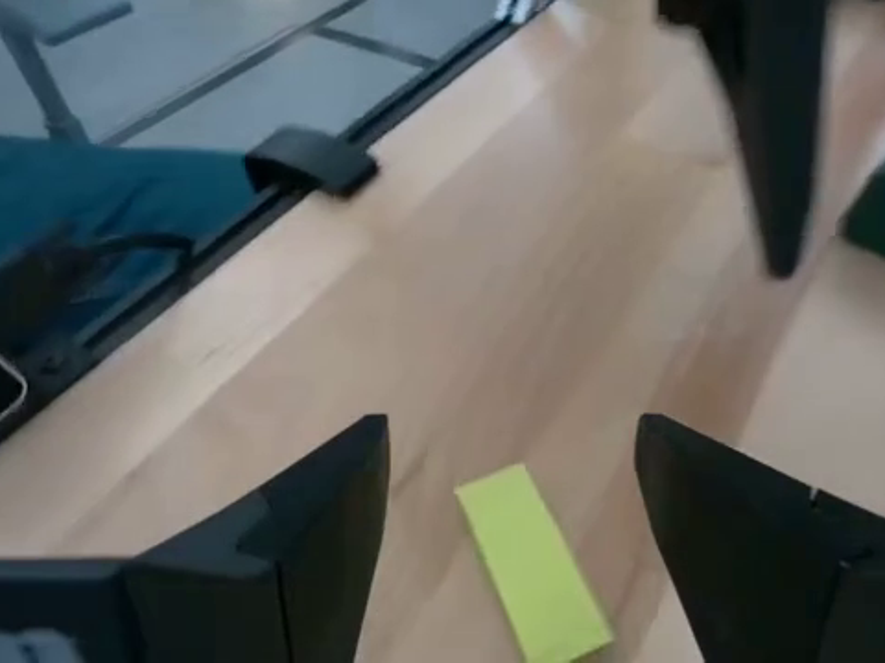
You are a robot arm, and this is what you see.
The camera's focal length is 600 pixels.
What's the distance to the half-hidden yellow block seen at 548,599 from the camera position?
A: 78 millimeters B: 137 millimeters
B: 137 millimeters
What two moves in the plane normal to the approach direction would put the TCP in line with the half-hidden yellow block seen at 548,599?
A: right: 11 millimeters, down: 50 millimeters B: right: 11 millimeters, up: 50 millimeters
A: right: 11 millimeters, down: 50 millimeters
